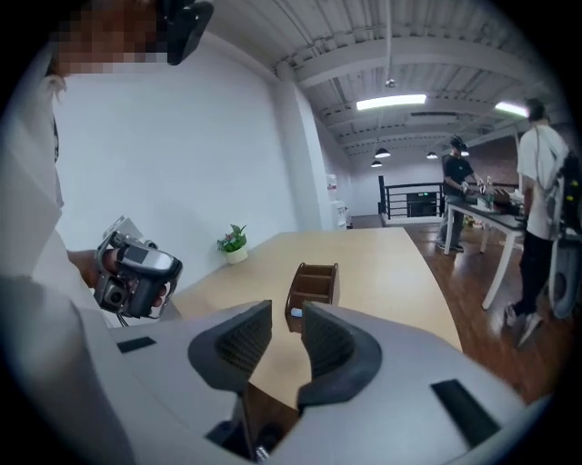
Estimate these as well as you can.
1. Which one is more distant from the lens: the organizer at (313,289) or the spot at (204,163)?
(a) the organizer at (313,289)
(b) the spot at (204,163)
b
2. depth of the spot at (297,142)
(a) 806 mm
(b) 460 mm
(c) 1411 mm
c
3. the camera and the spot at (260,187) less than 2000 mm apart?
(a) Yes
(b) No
a
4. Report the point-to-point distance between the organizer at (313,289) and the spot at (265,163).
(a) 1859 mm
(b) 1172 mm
b
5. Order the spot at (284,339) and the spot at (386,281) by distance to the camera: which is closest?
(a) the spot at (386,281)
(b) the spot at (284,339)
b
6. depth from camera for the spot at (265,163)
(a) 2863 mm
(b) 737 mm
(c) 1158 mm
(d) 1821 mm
c
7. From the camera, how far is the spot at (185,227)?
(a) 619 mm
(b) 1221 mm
a
